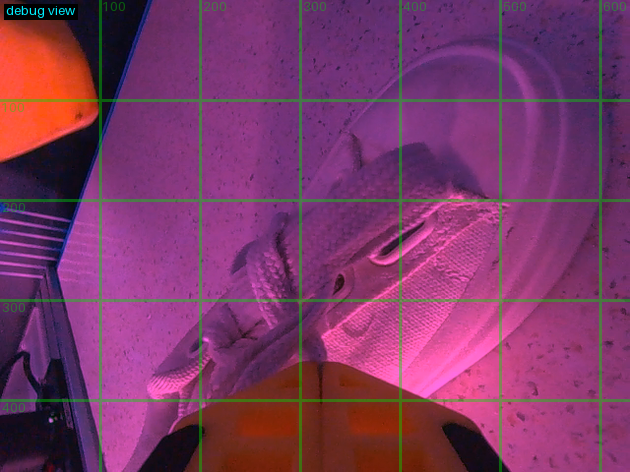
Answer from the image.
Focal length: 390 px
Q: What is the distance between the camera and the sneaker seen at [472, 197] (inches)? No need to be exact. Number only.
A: 4
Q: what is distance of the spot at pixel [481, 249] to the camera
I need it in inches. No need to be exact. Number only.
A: 4
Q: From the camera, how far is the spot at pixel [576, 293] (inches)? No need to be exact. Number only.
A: 5
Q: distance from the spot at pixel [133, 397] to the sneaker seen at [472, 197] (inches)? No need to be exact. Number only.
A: 13
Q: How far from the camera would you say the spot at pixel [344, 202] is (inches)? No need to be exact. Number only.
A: 4
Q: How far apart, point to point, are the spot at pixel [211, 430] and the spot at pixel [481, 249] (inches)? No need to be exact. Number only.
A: 3
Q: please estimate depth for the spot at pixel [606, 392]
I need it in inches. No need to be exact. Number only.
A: 5
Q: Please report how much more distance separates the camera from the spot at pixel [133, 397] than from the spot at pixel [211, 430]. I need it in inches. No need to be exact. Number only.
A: 11
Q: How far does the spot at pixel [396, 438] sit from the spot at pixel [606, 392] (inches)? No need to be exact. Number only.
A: 4
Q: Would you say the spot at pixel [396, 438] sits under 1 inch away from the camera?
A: no
